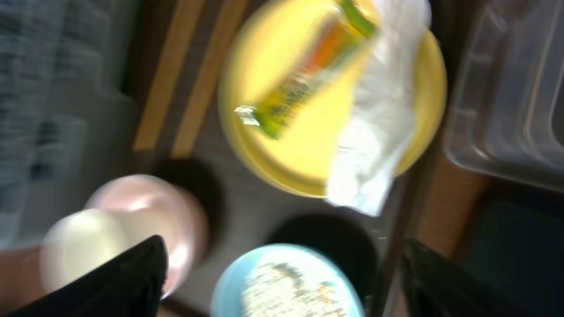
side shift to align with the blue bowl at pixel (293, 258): 1 centimetre right
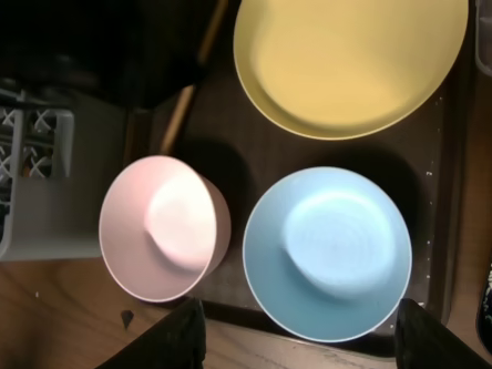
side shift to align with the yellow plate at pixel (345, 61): 4 centimetres right
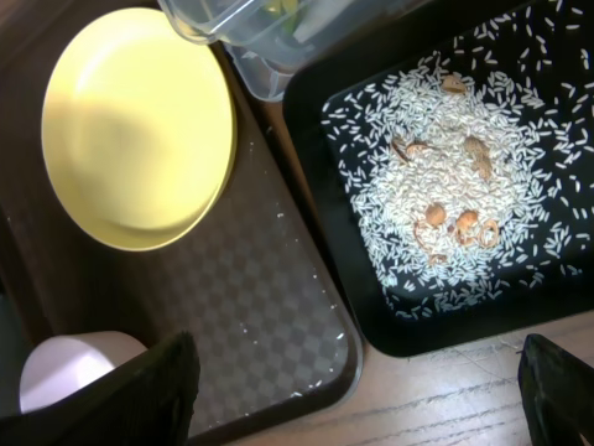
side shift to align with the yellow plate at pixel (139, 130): 18 centimetres left
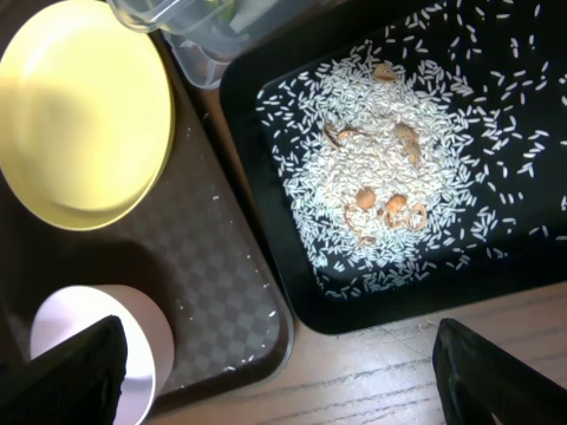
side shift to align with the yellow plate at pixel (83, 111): 17 centimetres left
